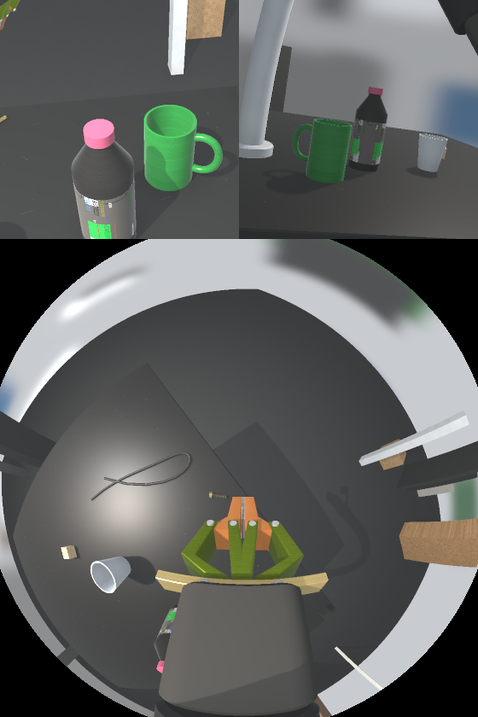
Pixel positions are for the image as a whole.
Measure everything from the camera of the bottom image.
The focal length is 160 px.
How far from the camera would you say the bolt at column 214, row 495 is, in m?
It's roughly 0.3 m from the lens.

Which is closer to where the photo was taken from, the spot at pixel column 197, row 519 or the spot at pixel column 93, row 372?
Looks like the spot at pixel column 197, row 519.

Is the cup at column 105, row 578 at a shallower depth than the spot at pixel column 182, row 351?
Yes.

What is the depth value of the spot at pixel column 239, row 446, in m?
Roughly 1.3 m.

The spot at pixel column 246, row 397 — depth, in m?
The depth is 1.4 m.

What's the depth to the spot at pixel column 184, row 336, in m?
It's about 1.5 m away.

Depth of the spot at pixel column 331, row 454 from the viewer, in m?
That's 1.4 m.

